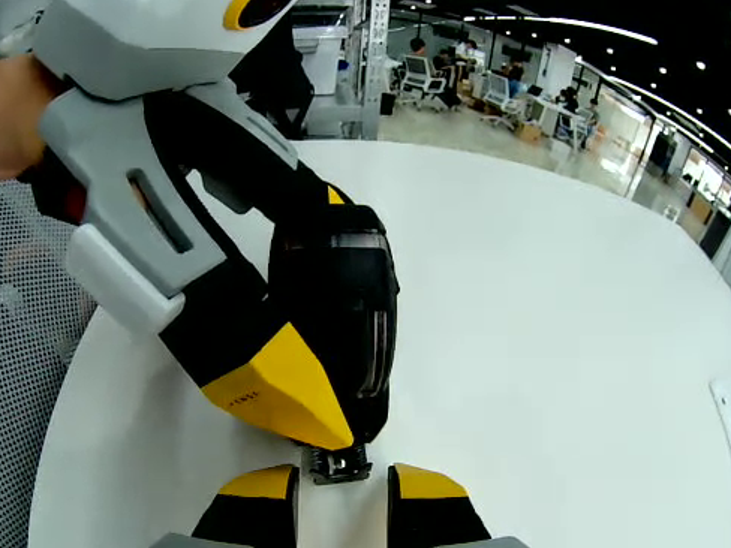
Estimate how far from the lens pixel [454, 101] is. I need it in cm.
Somewhere near 410.2 cm.
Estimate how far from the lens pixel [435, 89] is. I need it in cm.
Somewhere near 405.8 cm.
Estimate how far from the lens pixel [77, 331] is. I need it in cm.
Somewhere near 16.7 cm.
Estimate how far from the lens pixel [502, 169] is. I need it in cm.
Somewhere near 43.6 cm.
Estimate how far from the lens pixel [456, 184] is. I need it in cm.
Somewhere near 35.7 cm.
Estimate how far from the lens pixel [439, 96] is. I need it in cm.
Somewhere near 408.9 cm.
